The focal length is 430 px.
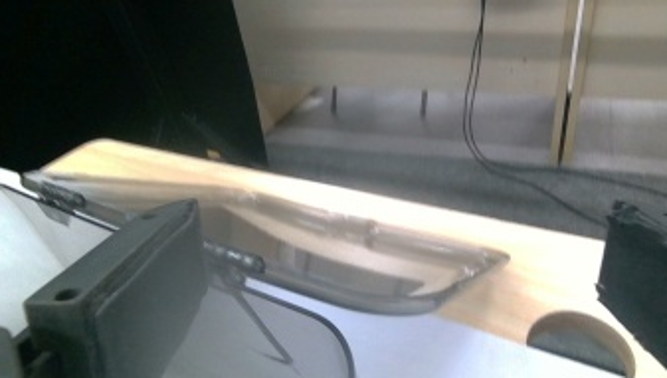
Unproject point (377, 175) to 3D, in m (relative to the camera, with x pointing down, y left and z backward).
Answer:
(-0.049, -0.154, -1.500)

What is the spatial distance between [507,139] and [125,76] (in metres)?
1.29

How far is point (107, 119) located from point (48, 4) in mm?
340

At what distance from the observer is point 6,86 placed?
3.755 feet

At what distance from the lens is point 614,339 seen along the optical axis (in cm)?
21.3

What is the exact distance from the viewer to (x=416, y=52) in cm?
131.7

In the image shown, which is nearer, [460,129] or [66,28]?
[66,28]

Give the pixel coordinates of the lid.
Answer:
[341, 238]

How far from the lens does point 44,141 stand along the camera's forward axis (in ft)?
4.08

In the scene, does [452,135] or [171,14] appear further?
[452,135]

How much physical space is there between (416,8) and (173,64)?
0.77 m

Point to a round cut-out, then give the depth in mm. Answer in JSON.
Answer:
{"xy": [578, 339], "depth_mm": 225}

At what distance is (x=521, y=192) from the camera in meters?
1.27

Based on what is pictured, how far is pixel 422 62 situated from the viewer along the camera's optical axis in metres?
1.32

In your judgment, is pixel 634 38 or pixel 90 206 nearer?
pixel 90 206

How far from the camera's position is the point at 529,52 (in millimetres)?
1155

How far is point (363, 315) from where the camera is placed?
0.23m

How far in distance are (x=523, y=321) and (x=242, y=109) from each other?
123.8 centimetres

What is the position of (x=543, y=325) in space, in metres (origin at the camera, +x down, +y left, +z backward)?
(0.076, -0.117, -0.231)
